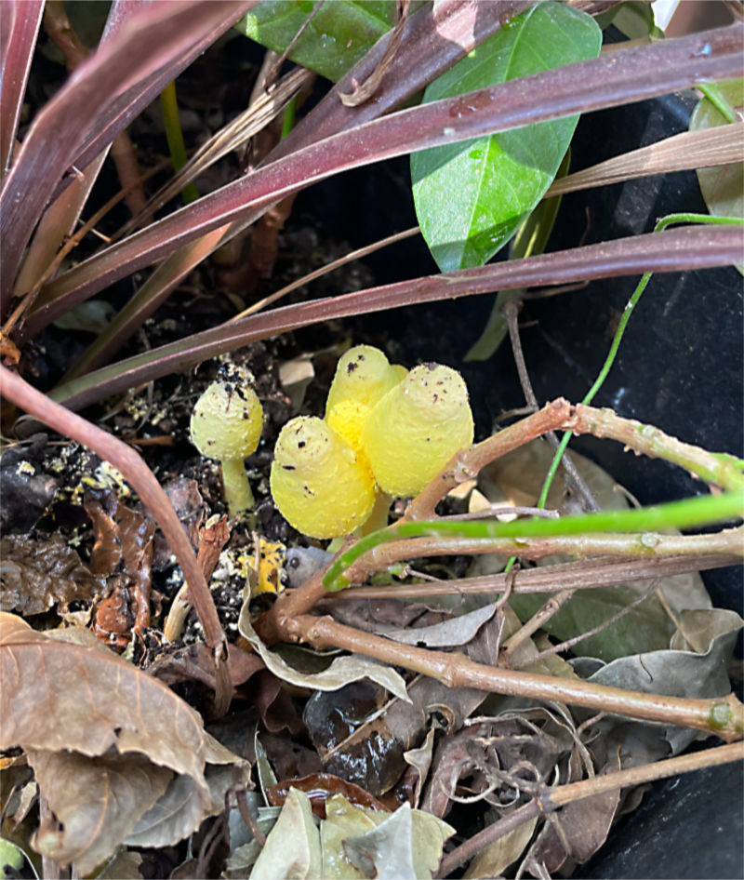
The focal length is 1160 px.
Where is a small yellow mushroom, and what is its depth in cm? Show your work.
Position in the image: (230, 431)
Edge pixels: (226, 371), (235, 514)
Size in the image = sqrt((235 - 226)**2 + (514 - 371)**2) = 143 px
True size ~ 3.3 cm
Distance from the camera = focal length * true size / size in the image = 1160 * 3.3 / 143 = 26.8 cm
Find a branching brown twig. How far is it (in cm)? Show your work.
Position in the image: (534, 406)
Edge pixels: (504, 303), (586, 510)
Size in the image = sqrt((586 - 504)**2 + (510 - 303)**2) = 223 px
True size ~ 5.5 cm
Distance from the camera = focal length * true size / size in the image = 1160 * 5.5 / 223 = 28.6 cm
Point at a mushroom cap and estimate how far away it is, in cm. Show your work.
Position in the image: (418, 429)
Edge pixels: (381, 488), (454, 370)
Size in the image = sqrt((454 - 381)**2 + (488 - 370)**2) = 139 px
True size ~ 2.9 cm
Distance from the camera = focal length * true size / size in the image = 1160 * 2.9 / 139 = 24.2 cm
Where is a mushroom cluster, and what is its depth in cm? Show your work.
Position in the image: (369, 442)
Edge pixels: (280, 511), (458, 373)
Size in the image = sqrt((458 - 280)**2 + (511 - 373)**2) = 225 px
True size ~ 4.9 cm
Distance from the camera = focal length * true size / size in the image = 1160 * 4.9 / 225 = 25.3 cm
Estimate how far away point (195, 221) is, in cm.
26.9
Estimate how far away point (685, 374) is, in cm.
30.5
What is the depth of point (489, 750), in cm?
25.8
